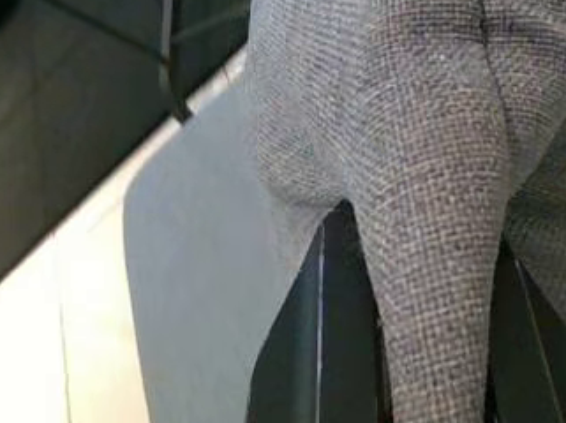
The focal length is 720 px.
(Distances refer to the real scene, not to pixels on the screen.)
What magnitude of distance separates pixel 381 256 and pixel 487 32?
1.31 inches

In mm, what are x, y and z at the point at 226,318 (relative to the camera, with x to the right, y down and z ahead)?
(-43, 81, 577)

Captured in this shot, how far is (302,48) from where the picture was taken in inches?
4.22

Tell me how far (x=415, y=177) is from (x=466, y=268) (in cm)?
1.1

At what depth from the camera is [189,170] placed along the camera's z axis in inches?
27.00

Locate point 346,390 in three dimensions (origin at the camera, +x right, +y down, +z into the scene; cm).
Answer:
(0.6, 1.6, 6.6)

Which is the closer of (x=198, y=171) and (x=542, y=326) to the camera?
(x=542, y=326)

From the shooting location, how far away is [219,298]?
58.8 centimetres

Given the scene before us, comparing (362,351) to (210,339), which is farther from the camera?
(210,339)

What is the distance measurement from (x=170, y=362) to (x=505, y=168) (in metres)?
0.552

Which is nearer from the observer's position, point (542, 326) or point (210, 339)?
point (542, 326)

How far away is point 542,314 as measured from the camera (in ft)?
0.232

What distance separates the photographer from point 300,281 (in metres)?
0.079

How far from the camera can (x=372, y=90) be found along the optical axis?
0.087m

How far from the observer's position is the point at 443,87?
82 mm

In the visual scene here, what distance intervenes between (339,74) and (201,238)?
54.5 cm

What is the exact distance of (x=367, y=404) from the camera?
0.065m
